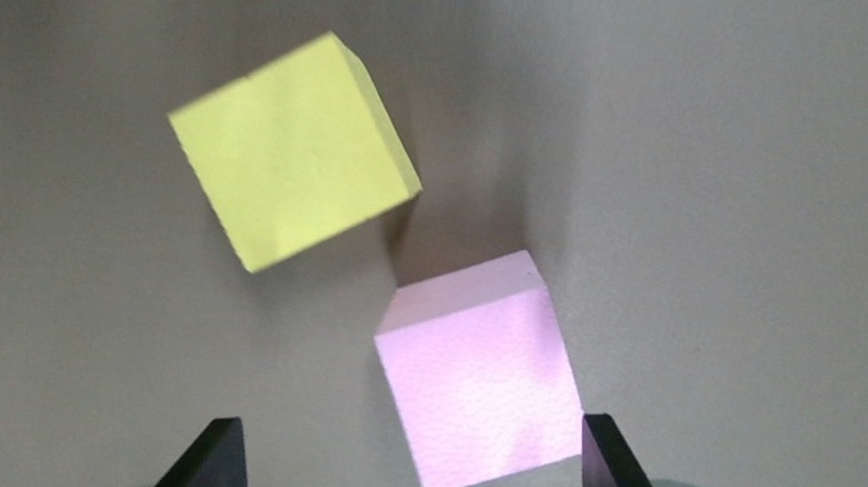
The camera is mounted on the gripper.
Sweeping across the picture rightward, which of the yellow block located at (291, 150) or the pink block located at (482, 391) gets touched first?
the yellow block
If a detector's box slid from the yellow block located at (291, 150) onto the pink block located at (482, 391) by mistake, did it slide right or left?
right
